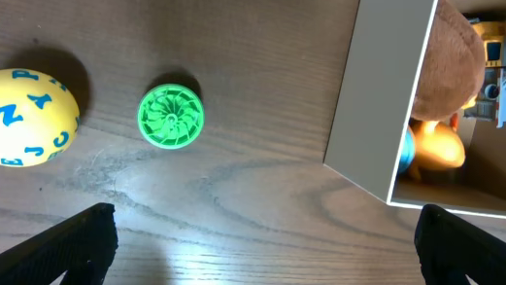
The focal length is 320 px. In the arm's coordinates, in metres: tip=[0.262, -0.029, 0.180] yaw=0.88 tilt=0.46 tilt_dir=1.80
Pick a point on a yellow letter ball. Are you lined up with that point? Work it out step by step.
Yellow letter ball: pixel (16, 116)
Where the gripper would land: (200, 133)
Offset right in the picture: about -0.112 m
Offset up in the picture: about 0.021 m
Picture right, in the arm's axes = (cos(yaw), sin(yaw)) = (cos(0.88), sin(0.88)) = (0.637, 0.771)
Picture up, in the arm's axes = (-sin(yaw), cos(yaw)) = (-0.771, 0.637)
Move = offset right * picture right + offset up * picture up = -0.112 * (0.637, 0.771) + 0.021 * (-0.771, 0.637) = (-0.088, -0.073) m
New position = tip + move = (0.262, -0.029) + (-0.088, -0.073) = (0.174, -0.102) m
Distance to move = sqrt((-0.088)^2 + (-0.073)^2) = 0.114 m
Lined up (within 0.02 m)? 0.114 >= 0.02, so no
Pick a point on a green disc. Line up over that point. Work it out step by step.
Green disc: pixel (169, 116)
Where the gripper would land: (200, 133)
Offset right in the picture: about -0.024 m
Offset up in the picture: about 0.014 m
Picture right, in the arm's axes = (cos(yaw), sin(yaw)) = (cos(0.88), sin(0.88)) = (0.637, 0.771)
Picture up, in the arm's axes = (-sin(yaw), cos(yaw)) = (-0.771, 0.637)
Move = offset right * picture right + offset up * picture up = -0.024 * (0.637, 0.771) + 0.014 * (-0.771, 0.637) = (-0.026, -0.010) m
New position = tip + move = (0.262, -0.029) + (-0.026, -0.010) = (0.236, -0.039) m
Distance to move = sqrt((-0.026)^2 + (-0.010)^2) = 0.028 m
Already lined up (within 0.02 m)? 0.028 >= 0.02, so no
